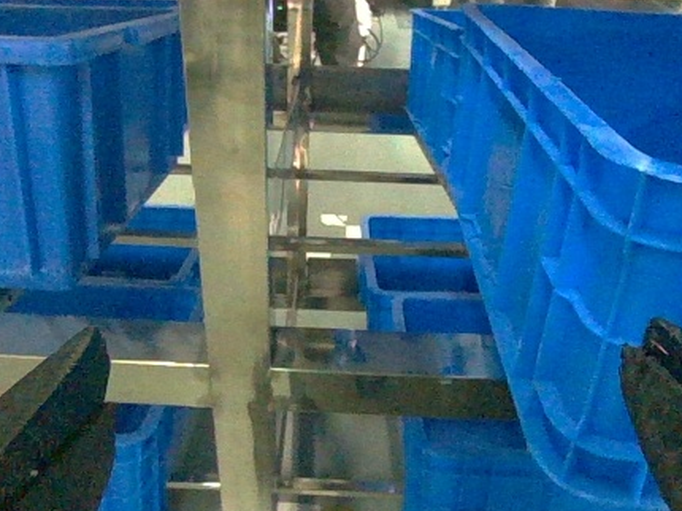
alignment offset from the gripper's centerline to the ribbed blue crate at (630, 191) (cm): right by 10.9 and down by 5.2
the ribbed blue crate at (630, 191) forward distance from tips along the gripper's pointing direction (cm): 13.3
